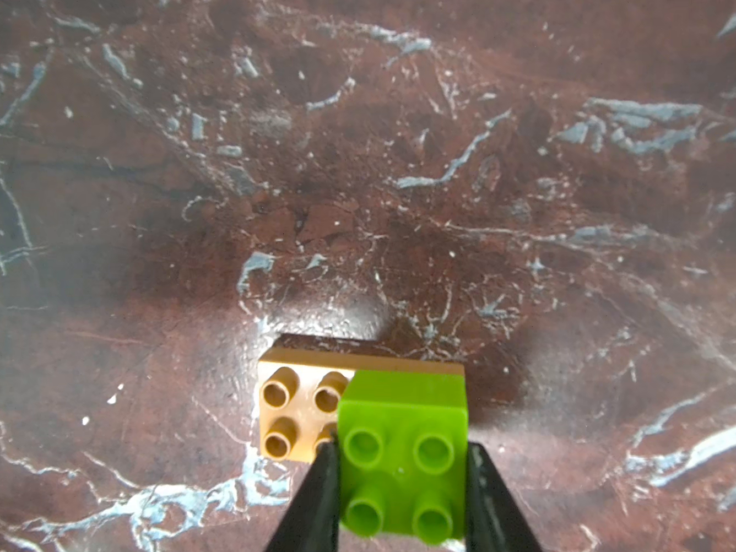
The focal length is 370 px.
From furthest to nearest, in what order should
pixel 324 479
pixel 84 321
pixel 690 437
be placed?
pixel 84 321 → pixel 690 437 → pixel 324 479

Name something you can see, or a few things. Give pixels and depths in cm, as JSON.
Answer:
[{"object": "dark red marble-patterned table", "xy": [453, 153], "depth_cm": 10.3}, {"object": "tan oblong brick", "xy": [295, 411], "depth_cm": 12.1}, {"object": "small lime green four-stud brick", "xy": [404, 439], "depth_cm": 9.0}]

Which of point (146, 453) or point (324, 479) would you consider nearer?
point (324, 479)

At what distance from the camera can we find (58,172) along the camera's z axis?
130 mm

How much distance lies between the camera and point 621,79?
0.295 ft

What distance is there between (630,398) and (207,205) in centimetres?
14.3

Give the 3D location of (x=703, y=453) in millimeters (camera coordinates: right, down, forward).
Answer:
(103, 51, 108)

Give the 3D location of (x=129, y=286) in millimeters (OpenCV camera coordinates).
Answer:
(-81, 3, 135)

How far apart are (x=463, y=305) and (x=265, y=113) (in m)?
0.081

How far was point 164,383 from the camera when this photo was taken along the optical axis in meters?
0.142

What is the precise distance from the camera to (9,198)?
0.448 ft

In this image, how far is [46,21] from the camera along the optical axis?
119 mm

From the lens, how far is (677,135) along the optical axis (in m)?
0.090

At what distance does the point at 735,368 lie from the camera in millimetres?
101

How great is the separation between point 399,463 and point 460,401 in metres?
0.020

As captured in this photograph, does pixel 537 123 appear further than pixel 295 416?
No

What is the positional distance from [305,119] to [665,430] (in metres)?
0.140

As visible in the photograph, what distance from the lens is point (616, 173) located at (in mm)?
95
